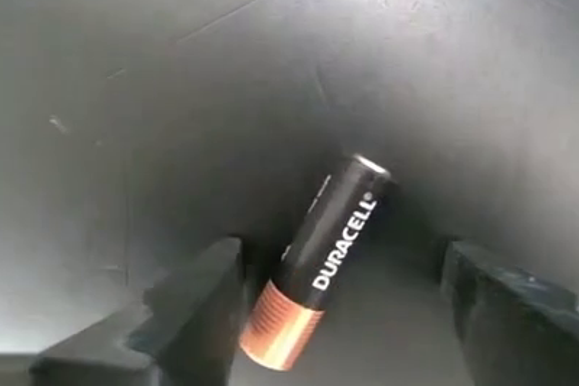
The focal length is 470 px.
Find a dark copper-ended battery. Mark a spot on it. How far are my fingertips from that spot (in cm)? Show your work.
Where the fingertips would meet: at (342, 260), depth ~ 10.9 cm
Dark copper-ended battery: at (319, 265), depth ~ 10.5 cm
Forward = object depth - fingertip depth = 10.5 - 10.9 = -0.4 cm
Right of the fingertips ~ -0.6 cm
Down from the fingertips ~ 0.0 cm
Distance = sqrt(forward**2 + right**2 + down**2) = sqrt((-0.4)**2 + (-0.6)**2 + 0.0**2) = 0.7 cm
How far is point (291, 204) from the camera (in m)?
0.111
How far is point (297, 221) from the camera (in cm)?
11.1
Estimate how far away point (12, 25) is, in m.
0.105
